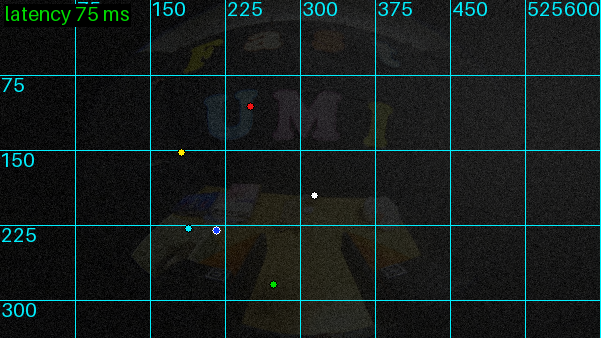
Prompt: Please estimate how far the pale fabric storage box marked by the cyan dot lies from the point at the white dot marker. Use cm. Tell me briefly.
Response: Close to 73 cm.

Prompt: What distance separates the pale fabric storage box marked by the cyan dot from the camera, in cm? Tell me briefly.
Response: 36 cm.

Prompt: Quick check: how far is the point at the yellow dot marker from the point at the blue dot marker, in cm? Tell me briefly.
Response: Looks like 73 cm.

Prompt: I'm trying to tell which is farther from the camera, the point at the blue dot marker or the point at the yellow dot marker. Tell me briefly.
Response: My answer is the point at the yellow dot marker.

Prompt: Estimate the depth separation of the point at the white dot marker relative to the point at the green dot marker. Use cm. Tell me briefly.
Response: The point at the white dot marker sits 61 cm further back.

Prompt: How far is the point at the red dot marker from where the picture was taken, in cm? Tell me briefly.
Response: It's roughly 71 cm from the lens.

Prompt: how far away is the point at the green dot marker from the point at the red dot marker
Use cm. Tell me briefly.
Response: I get 90 cm.

